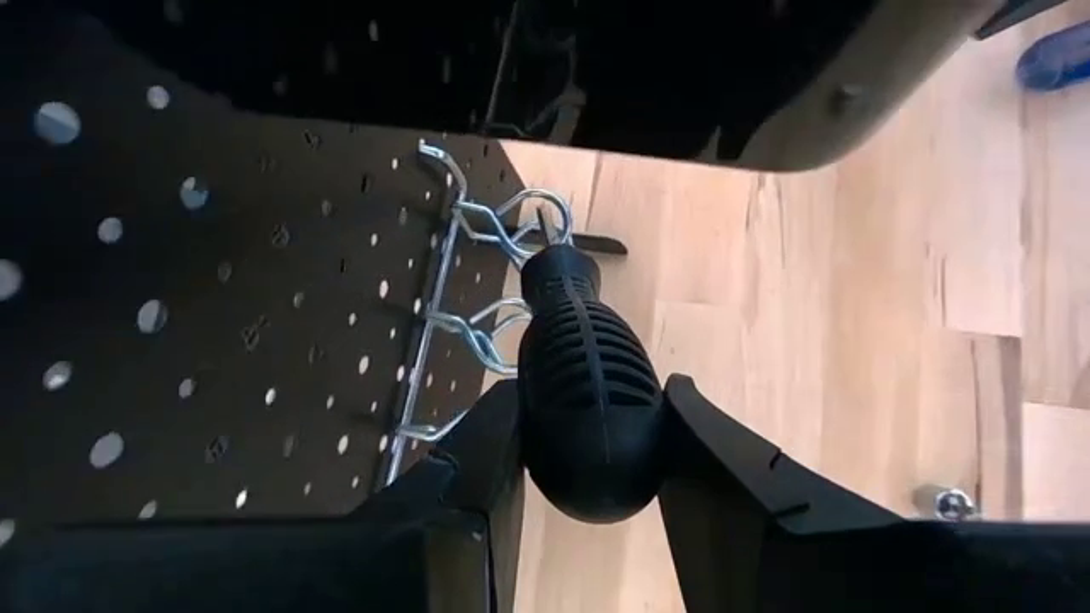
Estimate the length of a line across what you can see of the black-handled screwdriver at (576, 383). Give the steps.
True span ≈ 2.5 cm
Opposite edges: (518, 383), (658, 383)
Apparent span = 658 − 518 = 140 px
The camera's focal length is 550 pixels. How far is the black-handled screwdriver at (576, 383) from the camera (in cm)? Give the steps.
Depth = focal length × true span ÷ apparent span = 550 × 2.5 ÷ 140 = 9.8 cm
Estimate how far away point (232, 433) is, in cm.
13.0
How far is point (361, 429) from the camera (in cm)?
18.4
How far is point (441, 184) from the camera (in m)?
0.206
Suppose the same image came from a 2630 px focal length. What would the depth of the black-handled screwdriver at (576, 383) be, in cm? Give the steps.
Depth = focal length × true span ÷ apparent span = 2630 × 2.5 ÷ 140 = 47.0 cm
